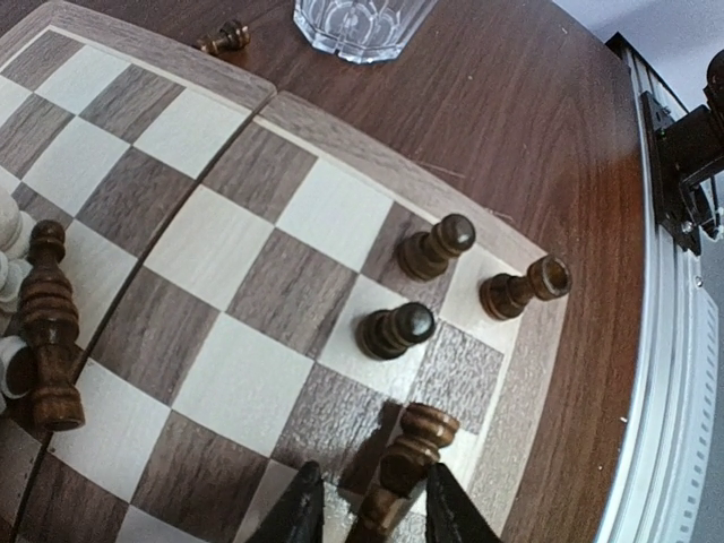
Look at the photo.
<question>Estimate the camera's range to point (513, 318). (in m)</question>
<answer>0.129 m</answer>
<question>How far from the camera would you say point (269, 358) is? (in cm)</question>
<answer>10.2 cm</answer>
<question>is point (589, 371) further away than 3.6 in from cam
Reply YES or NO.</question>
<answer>YES</answer>
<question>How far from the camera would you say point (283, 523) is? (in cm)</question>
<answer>6.3 cm</answer>
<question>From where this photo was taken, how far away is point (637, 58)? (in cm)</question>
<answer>37.3 cm</answer>
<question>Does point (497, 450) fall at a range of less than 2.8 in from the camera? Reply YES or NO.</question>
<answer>NO</answer>
